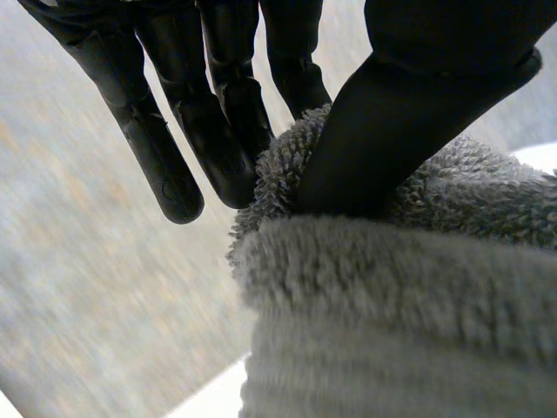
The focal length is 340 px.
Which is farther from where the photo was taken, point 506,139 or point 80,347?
point 506,139

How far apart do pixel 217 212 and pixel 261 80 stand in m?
0.287

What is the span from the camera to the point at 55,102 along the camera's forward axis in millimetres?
586

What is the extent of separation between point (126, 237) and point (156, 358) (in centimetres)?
23.5

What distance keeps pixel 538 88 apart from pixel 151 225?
109.8cm

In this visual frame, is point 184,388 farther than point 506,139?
No

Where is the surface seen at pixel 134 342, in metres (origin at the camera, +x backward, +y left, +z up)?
(-0.628, 0.268, -0.242)

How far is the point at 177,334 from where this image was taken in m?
0.652

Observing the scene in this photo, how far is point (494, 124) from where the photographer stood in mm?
915

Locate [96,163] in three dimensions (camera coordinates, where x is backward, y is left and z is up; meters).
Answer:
(-0.609, 0.328, 0.087)

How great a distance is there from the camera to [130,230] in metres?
0.627

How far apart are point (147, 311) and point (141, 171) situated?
260mm

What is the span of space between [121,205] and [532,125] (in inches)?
42.83

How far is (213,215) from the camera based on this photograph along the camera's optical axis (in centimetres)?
67.4

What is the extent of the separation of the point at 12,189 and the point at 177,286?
322 mm

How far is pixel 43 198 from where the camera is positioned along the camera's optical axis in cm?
58.3

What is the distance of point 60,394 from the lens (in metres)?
0.590

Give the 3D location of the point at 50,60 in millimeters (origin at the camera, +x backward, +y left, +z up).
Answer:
(-583, 393, 261)

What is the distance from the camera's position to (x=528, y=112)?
3.139 feet

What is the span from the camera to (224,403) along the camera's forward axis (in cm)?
58.1

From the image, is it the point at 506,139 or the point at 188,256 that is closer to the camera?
the point at 188,256
